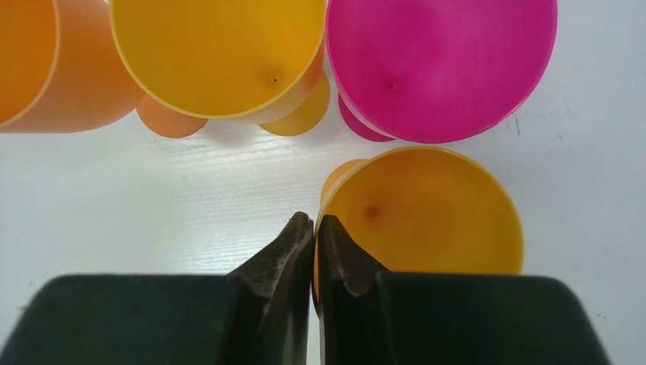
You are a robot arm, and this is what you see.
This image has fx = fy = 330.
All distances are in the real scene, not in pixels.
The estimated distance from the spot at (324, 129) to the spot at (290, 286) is 22.1 cm.
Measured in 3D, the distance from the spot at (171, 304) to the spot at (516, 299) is 3.4 cm.
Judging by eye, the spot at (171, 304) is 3.2 cm from the camera.
